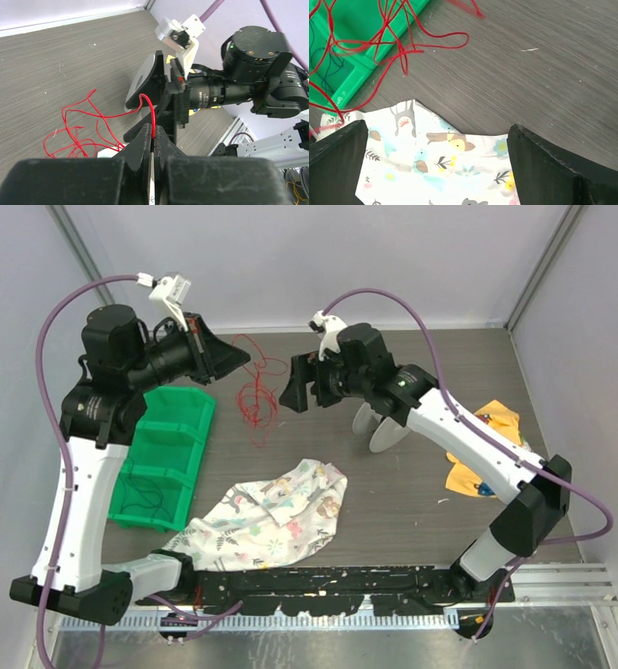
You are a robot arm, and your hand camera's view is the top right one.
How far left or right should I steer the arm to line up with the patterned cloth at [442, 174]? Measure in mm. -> right 5 mm
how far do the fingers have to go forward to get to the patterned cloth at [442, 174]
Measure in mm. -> approximately 85 mm
